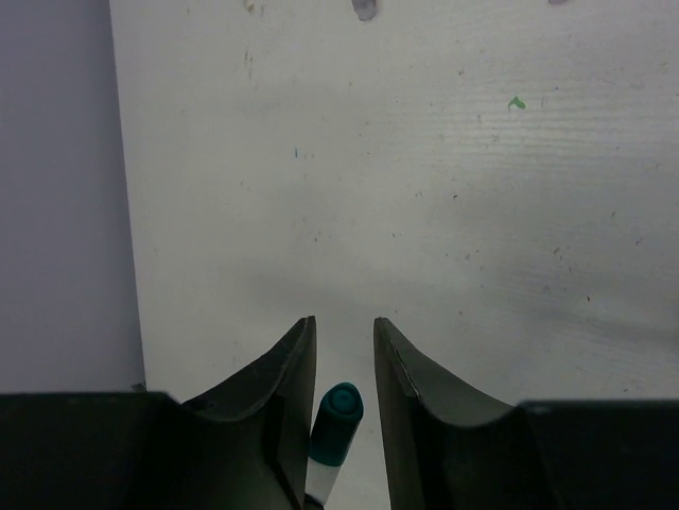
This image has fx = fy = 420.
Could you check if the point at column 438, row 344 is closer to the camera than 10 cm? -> no
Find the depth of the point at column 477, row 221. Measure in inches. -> 8 in
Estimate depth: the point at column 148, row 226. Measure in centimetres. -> 52 cm
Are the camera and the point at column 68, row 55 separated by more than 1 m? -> no
